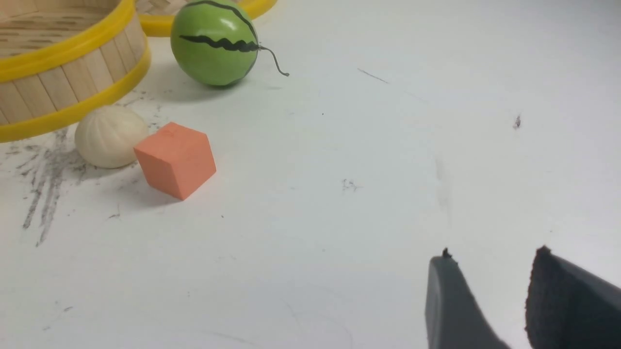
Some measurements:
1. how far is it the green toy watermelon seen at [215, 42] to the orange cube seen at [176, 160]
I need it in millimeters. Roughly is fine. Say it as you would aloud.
one hundred twenty-eight millimetres
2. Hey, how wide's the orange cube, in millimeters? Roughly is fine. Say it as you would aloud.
fifty-five millimetres
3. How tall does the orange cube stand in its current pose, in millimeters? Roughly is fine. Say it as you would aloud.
thirty-five millimetres
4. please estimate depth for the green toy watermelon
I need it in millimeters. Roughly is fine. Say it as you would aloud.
three hundred sixty-six millimetres
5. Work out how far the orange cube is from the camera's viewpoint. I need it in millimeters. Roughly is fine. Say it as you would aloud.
two hundred eighty-nine millimetres
